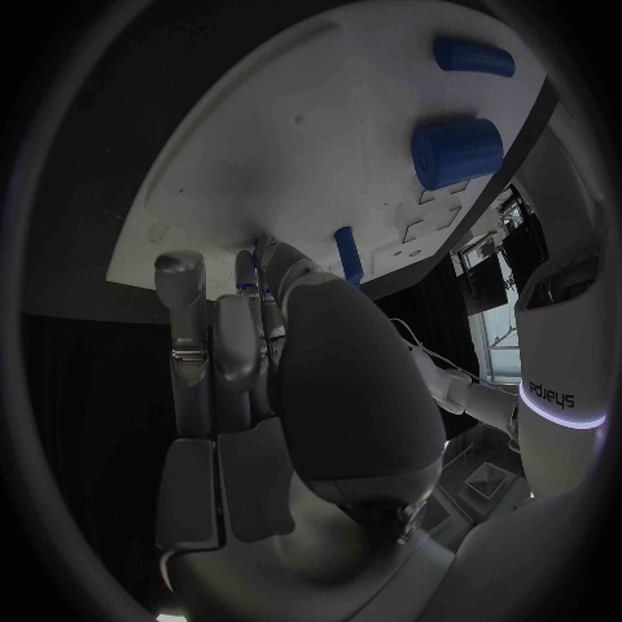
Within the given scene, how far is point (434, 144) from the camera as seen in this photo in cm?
6.2

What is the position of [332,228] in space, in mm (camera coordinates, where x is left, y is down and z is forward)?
(-22, -54, 136)

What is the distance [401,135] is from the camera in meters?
0.08

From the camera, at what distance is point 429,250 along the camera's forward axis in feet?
0.96

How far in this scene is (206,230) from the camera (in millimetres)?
92

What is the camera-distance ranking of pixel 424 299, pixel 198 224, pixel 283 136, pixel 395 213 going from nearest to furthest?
pixel 283 136, pixel 198 224, pixel 395 213, pixel 424 299

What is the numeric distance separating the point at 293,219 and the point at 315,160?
0.04 meters

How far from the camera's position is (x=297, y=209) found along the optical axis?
105 mm

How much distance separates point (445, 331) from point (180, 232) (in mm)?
1643

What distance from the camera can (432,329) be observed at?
1214 millimetres

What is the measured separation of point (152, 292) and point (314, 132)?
20.6cm

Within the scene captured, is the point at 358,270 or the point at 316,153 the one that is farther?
the point at 358,270

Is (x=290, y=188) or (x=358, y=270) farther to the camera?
(x=358, y=270)

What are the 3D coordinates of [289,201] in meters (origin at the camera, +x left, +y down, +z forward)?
(0.010, -0.052, 0.096)

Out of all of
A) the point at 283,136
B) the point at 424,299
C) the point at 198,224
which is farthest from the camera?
the point at 424,299

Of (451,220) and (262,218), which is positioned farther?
(451,220)

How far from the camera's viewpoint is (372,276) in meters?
0.35

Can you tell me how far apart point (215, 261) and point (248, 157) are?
0.10 meters

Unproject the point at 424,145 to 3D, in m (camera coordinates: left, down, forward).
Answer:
(-0.068, -0.076, 0.070)

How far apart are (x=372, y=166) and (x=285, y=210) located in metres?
0.07

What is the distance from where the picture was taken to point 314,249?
0.16 meters

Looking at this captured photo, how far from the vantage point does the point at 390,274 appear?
390 millimetres

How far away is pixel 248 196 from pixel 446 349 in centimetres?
163.0
